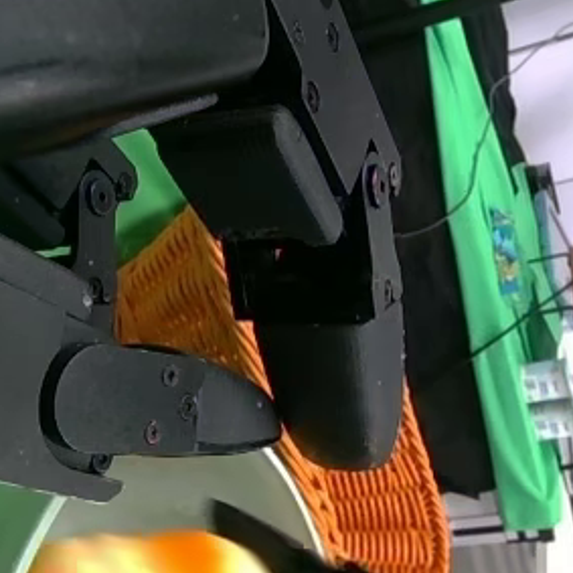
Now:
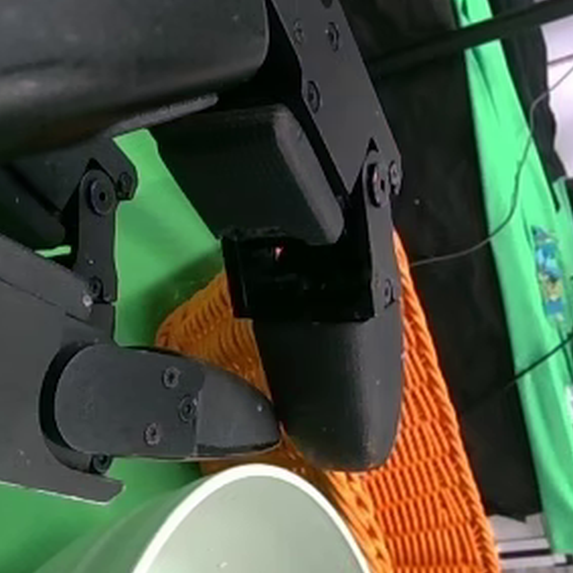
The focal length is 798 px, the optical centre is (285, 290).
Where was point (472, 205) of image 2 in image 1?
[430, 183]
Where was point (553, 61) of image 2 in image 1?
[514, 50]
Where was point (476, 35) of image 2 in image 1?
[437, 13]
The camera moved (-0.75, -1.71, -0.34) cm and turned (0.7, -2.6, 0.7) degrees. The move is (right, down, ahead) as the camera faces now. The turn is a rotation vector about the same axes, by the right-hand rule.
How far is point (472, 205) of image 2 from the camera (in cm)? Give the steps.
Same point in image 1: (430, 183)
Lens distortion: small
With the camera's turn undone = (430, 183) rotated by (-0.7, 2.6, -0.7) degrees = (466, 190)
Shift in y = 190 - 205 = -15 px
Pixels from centre = 190 - 290 = -100 px
Depth = (focal length * move down - pixels from centre * move ahead) / shift = (798 * (-1.71) - (-100) * (-0.34)) / (-15) = (-1364.58 - 34) / (-15) = -1398.58 / (-15) = 93.2 cm
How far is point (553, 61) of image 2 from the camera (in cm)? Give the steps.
Same point in image 1: (514, 50)
Lens distortion: small
With the camera's turn undone = (514, 50) rotated by (-0.7, 2.6, -0.7) degrees = (550, 54)
Shift in y = 54 - 61 = -7 px, too small to triangulate
Depth by eye ~ 192.7 cm
